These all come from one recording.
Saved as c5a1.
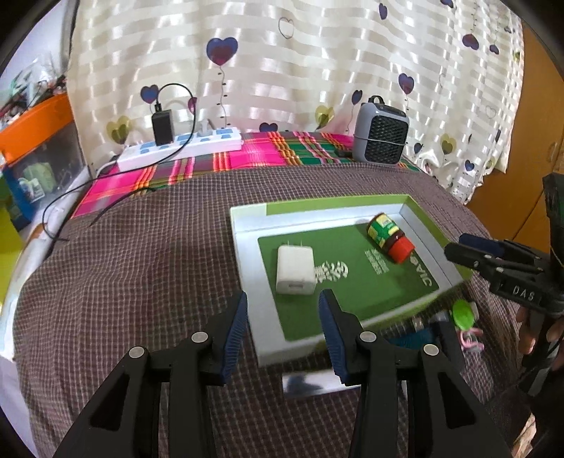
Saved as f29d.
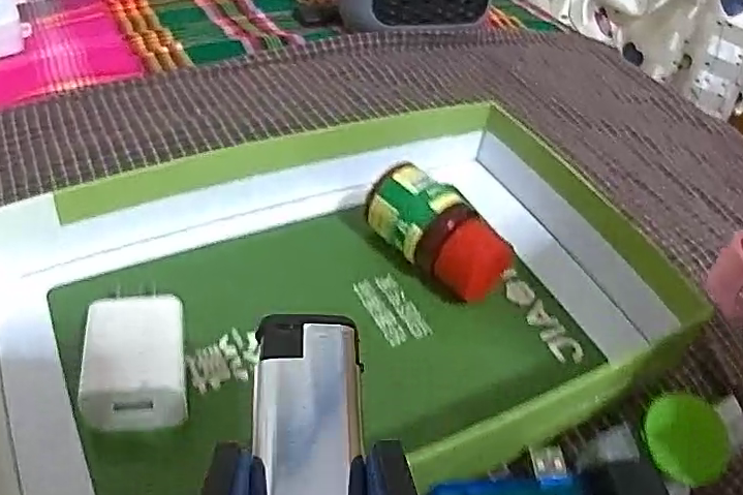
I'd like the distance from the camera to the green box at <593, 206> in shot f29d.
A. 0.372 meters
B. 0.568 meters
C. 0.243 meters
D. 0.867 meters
C
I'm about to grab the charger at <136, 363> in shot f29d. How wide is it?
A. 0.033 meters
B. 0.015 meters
A
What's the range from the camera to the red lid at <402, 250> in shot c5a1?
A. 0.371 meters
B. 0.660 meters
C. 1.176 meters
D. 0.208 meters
D
